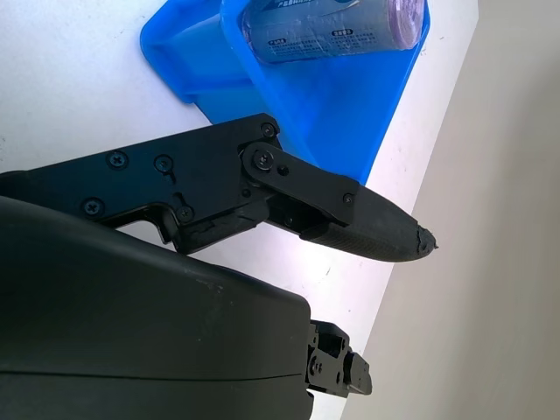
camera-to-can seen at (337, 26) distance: 20.8 cm
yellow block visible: no
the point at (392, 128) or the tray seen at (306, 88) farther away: the point at (392, 128)
